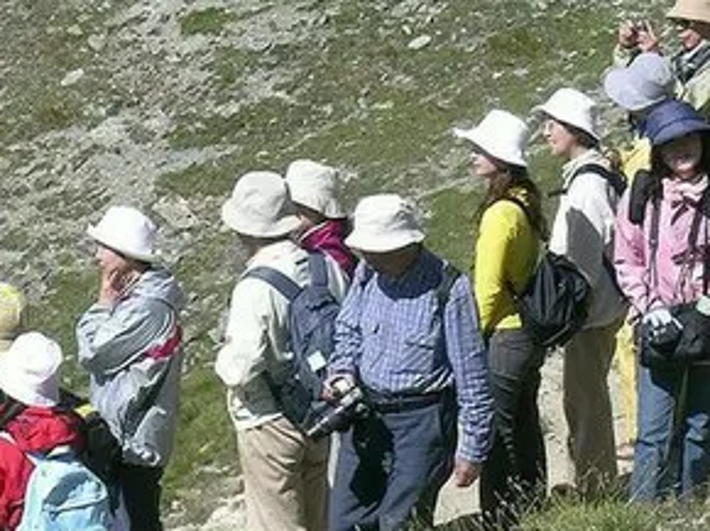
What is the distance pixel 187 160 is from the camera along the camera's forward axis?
27.9 m

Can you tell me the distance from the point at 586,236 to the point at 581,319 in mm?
890

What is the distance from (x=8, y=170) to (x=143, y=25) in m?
4.47

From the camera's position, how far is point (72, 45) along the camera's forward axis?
3199cm

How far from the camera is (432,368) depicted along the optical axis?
10.6 m

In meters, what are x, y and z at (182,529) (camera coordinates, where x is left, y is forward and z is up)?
(1.32, 15.17, -2.03)

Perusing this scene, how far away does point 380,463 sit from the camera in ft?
36.5

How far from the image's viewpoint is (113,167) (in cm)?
2814

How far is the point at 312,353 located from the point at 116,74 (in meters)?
20.7

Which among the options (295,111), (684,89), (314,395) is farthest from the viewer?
(295,111)

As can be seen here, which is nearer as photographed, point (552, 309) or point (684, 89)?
point (552, 309)

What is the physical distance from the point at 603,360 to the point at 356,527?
1999 mm

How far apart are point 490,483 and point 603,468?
105 centimetres

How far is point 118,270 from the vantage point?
35.9ft

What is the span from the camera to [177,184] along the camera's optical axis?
27.0 meters

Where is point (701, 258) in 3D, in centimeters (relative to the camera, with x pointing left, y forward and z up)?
(-189, 1105, 4)

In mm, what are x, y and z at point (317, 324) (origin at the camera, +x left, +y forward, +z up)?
(205, 10785, -318)

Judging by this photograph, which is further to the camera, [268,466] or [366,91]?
[366,91]

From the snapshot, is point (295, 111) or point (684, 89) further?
point (295, 111)

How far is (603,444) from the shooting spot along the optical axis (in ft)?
41.0

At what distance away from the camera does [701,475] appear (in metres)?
11.4

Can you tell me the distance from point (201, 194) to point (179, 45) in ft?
18.4

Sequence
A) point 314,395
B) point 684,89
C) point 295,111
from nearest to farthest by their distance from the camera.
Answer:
point 314,395, point 684,89, point 295,111
